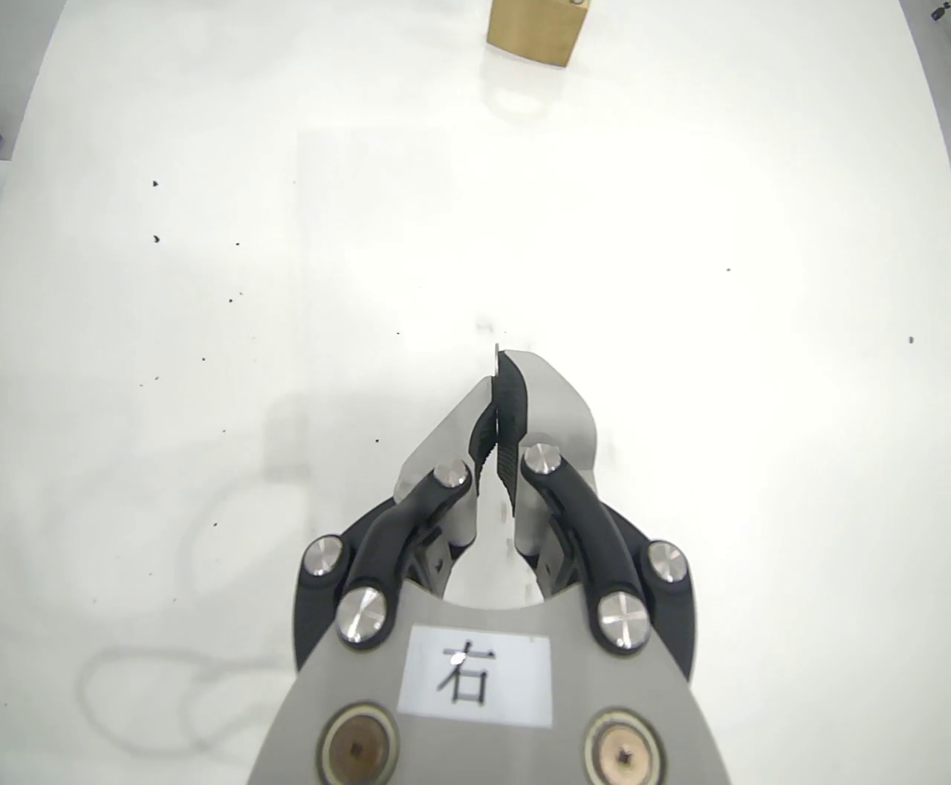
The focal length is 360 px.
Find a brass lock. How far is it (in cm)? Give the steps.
Position in the image: (535, 30)
Opposite edges: (489, 19), (579, 34)
Apparent size = sqrt((579 - 489)^2 + (34 - 19)^2) = 91 px
Real size: about 4.5 cm
Depth = focal length * real size / apparent size = 360 * 4.5 / 91 = 17.8 cm
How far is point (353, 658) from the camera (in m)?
0.056
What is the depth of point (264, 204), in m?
0.159
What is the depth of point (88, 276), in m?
0.148
